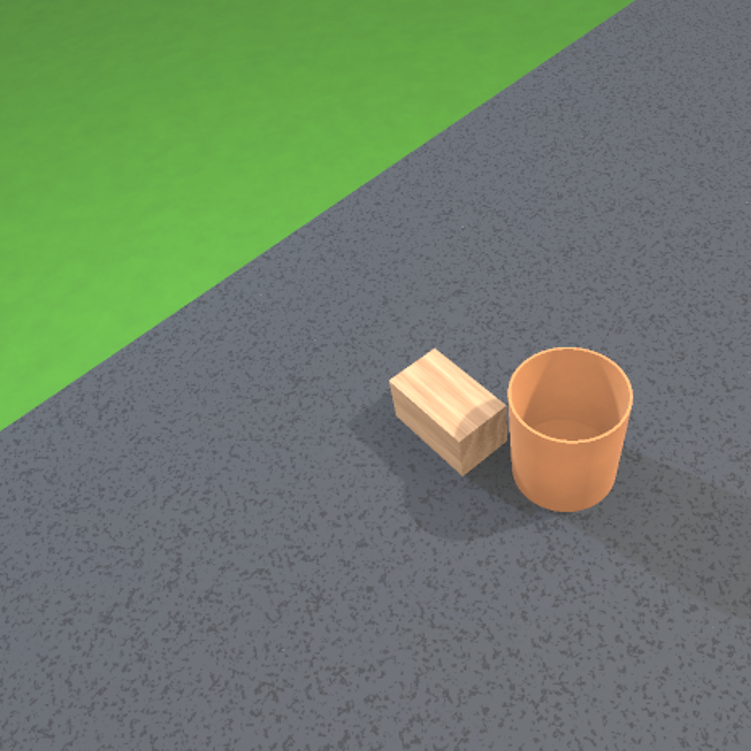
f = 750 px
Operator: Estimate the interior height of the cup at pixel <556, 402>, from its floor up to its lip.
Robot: Approx. 6.5 cm.
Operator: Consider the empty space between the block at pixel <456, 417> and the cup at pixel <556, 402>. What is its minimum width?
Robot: Approx. 0.7 cm.
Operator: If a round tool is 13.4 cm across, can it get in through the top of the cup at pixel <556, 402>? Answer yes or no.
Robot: No.
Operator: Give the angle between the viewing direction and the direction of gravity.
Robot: Approx. 41 deg.
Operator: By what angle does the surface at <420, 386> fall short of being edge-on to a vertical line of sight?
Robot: Approx. 90 deg.
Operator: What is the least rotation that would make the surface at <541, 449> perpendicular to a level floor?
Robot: Approx. 1 deg.
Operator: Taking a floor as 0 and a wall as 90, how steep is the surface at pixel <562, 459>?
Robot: Approx. 89 deg.
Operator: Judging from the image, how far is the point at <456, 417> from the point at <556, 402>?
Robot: Approx. 6.5 cm.
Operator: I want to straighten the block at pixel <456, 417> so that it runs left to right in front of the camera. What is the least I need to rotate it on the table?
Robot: Approx. 52 deg.
